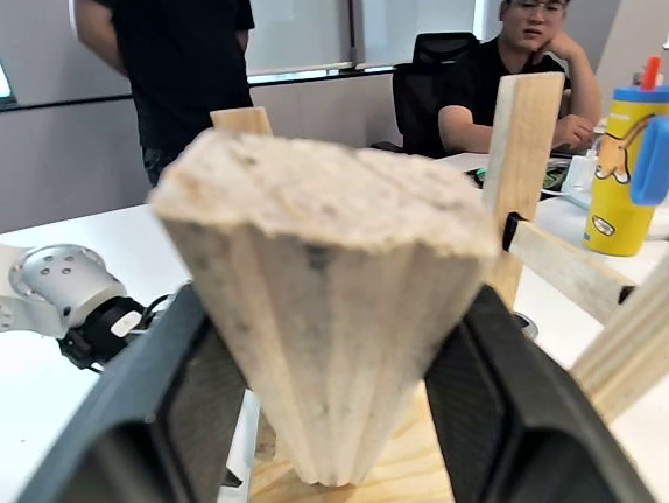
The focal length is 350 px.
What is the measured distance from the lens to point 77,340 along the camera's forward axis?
9.20 inches

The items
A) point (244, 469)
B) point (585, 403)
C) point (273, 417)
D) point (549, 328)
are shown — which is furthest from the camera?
point (549, 328)

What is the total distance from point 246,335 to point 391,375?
0.032m

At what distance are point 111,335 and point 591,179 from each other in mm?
756

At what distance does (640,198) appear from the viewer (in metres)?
0.419

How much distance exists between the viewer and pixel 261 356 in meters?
0.070

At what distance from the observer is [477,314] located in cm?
6.7

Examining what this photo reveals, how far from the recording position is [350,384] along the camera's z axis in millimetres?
76

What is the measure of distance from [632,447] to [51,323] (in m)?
0.412

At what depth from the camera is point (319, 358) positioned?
69 millimetres

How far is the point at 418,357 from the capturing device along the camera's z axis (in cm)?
7.2

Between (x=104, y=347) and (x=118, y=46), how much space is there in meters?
0.976

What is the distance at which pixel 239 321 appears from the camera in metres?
0.064

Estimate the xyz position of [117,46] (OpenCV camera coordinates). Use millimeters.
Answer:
(-555, -523, 904)

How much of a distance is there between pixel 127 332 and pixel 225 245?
0.229 meters

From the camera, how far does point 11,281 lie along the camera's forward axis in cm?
23.3

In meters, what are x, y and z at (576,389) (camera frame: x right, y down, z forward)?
(0.038, 0.022, 0.056)

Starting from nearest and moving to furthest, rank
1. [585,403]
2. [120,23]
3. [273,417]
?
[585,403] → [273,417] → [120,23]

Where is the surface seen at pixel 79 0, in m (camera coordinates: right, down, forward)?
(-0.613, -0.602, 0.844)

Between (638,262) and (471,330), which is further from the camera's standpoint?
(638,262)

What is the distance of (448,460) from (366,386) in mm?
21

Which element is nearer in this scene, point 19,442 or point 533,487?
point 533,487

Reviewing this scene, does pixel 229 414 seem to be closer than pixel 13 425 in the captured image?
Yes
